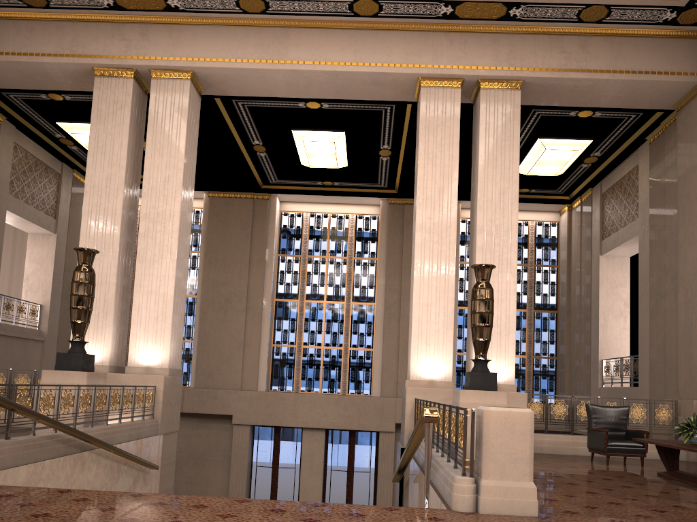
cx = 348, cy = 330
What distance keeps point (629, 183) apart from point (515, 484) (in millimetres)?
11156

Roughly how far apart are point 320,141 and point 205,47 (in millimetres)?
3476

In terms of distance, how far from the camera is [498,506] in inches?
180

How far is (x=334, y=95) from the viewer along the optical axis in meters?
11.2

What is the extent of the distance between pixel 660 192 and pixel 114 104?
1043cm

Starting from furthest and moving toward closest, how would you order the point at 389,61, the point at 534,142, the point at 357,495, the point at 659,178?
the point at 357,495
the point at 534,142
the point at 659,178
the point at 389,61

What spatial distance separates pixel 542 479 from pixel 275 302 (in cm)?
1206

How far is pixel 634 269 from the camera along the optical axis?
17442 millimetres

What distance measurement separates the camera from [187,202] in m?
10.7

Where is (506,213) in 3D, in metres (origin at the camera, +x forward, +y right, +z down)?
(10.20, 2.68, -1.99)

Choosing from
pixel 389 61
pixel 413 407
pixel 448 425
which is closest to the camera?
pixel 448 425

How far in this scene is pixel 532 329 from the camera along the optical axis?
56.7 feet

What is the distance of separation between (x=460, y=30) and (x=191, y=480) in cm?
1309

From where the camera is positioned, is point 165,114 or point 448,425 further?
point 165,114

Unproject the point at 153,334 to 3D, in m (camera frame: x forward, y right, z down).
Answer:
(10.16, -3.31, 0.08)

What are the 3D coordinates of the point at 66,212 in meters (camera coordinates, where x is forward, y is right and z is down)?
(15.76, -7.41, -3.09)

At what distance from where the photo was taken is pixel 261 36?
412 inches

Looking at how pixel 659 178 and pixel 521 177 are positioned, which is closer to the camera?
pixel 659 178

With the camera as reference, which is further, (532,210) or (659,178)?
(532,210)

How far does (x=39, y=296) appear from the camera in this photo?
49.8 feet

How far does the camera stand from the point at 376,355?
16.8 meters

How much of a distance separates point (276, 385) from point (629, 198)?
10334 mm

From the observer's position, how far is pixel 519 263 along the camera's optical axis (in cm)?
1751
